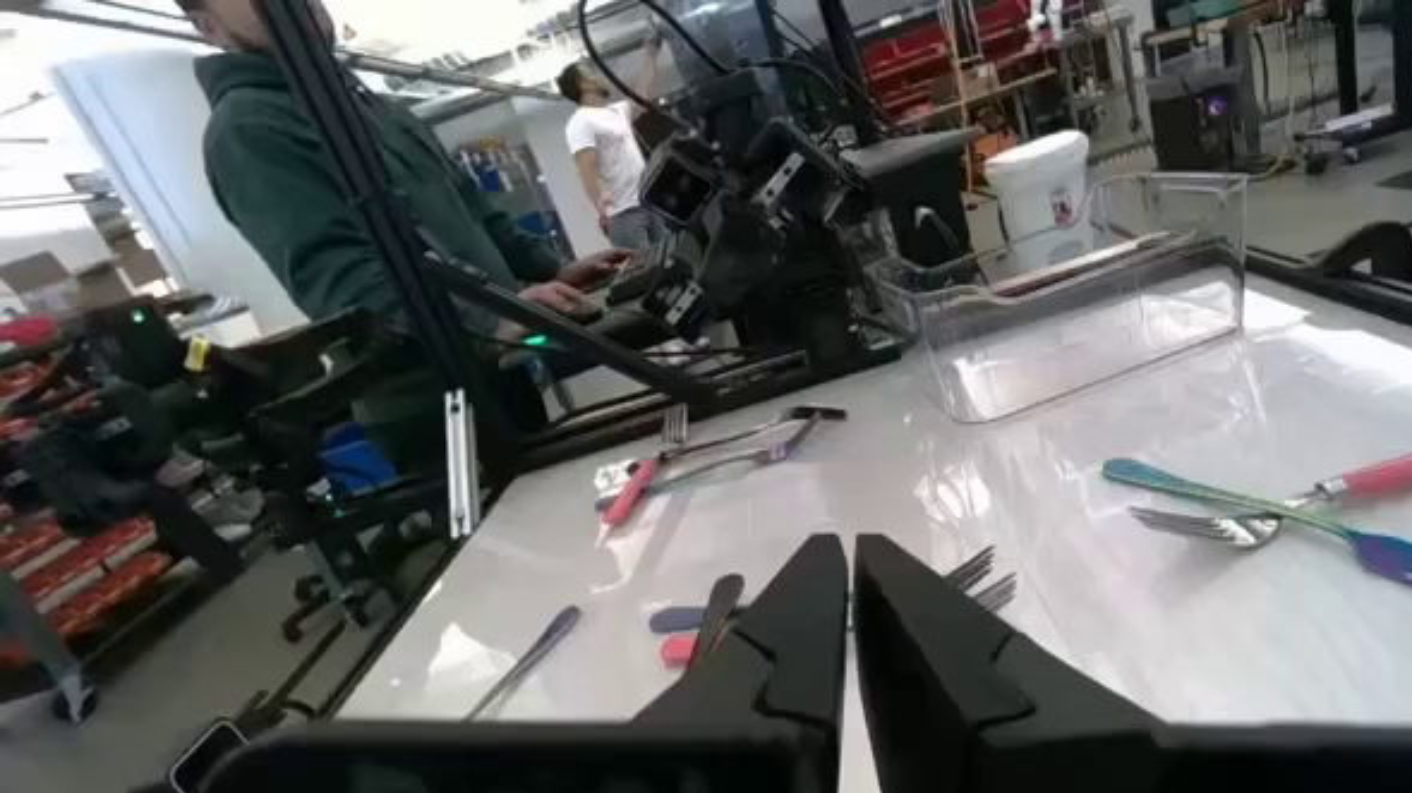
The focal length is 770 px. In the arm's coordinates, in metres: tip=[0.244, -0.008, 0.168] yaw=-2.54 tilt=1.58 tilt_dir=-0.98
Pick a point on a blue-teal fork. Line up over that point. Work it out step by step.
Blue-teal fork: pixel (1403, 561)
Going straight down, the gripper lands: below the image
Offset right in the image ~ 0.209 m
Offset up in the image ~ 0.188 m
Image right, in the arm's axes = (cos(yaw), sin(yaw)) = (cos(-2.54), sin(-2.54)) = (-0.824, -0.566)
Image up, in the arm's axes = (-sin(yaw), cos(yaw)) = (0.566, -0.824)
Move = offset right * image right + offset up * image up = 0.209 * (-0.824, -0.566) + 0.188 * (0.566, -0.824) = (-0.066, -0.273) m
Target = tip + move = (0.244, -0.008) + (-0.066, -0.273) = (0.178, -0.281) m
Length of the move = sqrt((-0.066)**2 + (-0.273)**2) = 0.281 m
Lined up already (within 0.02 m)? 0.281 >= 0.02, so no
